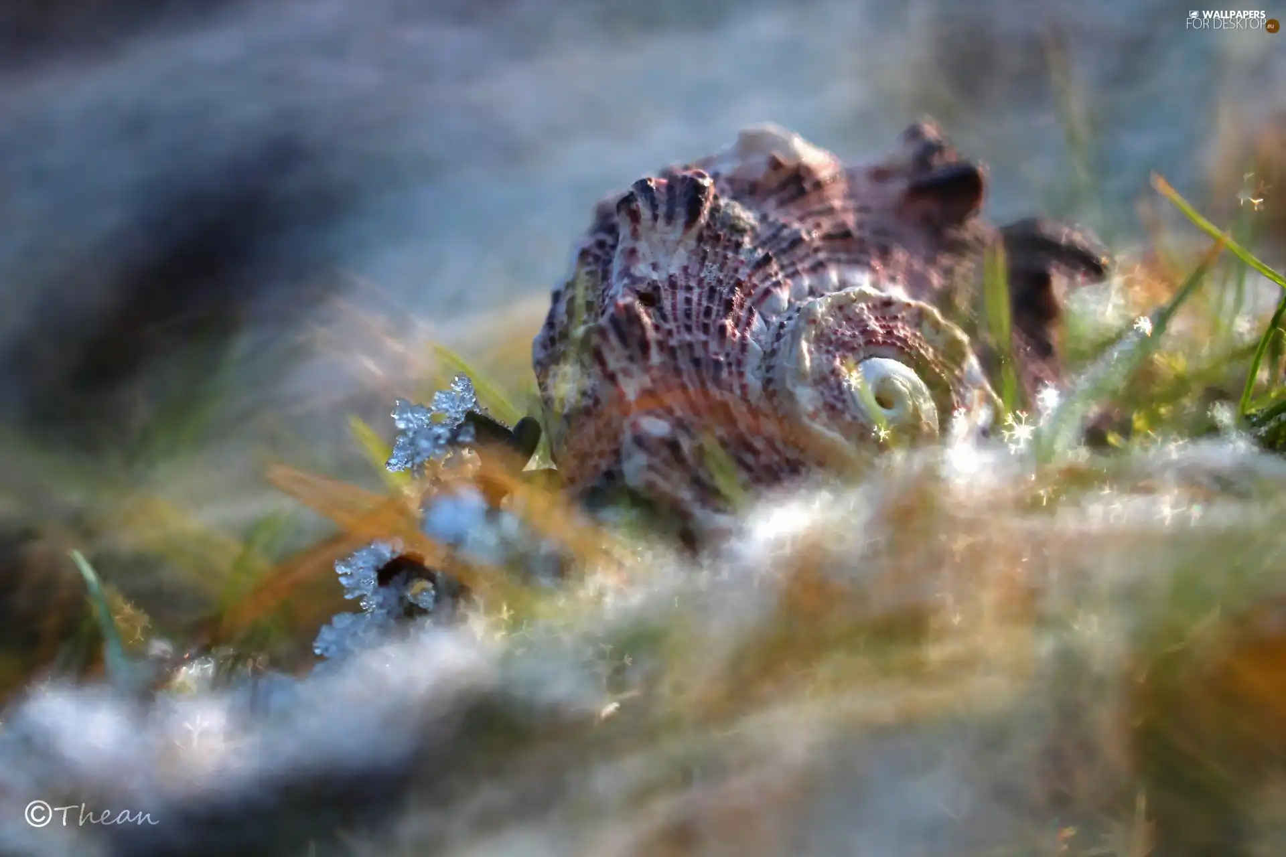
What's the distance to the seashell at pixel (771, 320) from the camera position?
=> Looks like 5.6 inches.
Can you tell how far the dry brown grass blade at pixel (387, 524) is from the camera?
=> Maybe 5.3 inches.
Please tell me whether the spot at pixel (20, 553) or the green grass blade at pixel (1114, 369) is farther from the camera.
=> The spot at pixel (20, 553), I'd say.
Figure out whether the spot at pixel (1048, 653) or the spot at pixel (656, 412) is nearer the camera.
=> The spot at pixel (1048, 653) sits closer.
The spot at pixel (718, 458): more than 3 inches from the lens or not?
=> yes
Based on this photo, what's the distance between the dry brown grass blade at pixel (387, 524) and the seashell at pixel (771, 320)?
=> ~1.7 inches
